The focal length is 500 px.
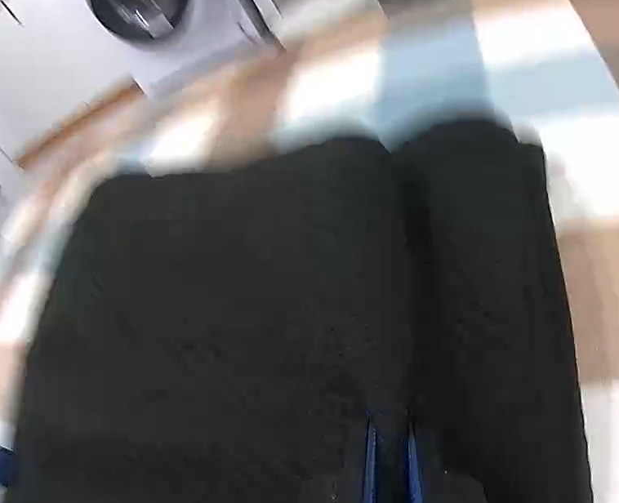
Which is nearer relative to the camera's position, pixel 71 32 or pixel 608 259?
pixel 608 259

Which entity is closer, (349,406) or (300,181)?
(349,406)

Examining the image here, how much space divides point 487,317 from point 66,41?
2374 mm

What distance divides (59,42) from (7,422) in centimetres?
221.6

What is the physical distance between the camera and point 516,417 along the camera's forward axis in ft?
0.407

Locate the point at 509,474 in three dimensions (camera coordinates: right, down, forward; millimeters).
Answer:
(52, 58, 114)

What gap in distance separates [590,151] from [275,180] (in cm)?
14.3

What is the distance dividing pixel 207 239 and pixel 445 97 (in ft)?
0.493

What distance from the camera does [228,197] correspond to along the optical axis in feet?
0.809

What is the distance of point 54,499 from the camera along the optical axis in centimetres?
18.6

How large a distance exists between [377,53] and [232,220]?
18.5cm

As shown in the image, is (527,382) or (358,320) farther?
(358,320)

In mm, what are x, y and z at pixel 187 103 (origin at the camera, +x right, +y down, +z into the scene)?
(-119, -143, 457)

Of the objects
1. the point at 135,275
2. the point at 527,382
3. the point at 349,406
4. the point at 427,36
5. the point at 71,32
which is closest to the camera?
the point at 527,382

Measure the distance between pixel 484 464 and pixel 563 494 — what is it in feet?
0.076

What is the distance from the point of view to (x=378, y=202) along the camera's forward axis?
0.192m

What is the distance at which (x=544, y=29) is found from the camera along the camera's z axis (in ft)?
0.883

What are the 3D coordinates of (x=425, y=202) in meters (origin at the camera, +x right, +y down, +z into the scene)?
(0.044, -0.020, 0.191)

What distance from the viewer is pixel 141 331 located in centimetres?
22.3

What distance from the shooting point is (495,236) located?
164 millimetres

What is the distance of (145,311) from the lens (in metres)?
0.229

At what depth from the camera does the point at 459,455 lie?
125 millimetres

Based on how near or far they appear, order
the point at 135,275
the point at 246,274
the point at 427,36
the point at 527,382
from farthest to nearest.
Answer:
the point at 427,36, the point at 135,275, the point at 246,274, the point at 527,382
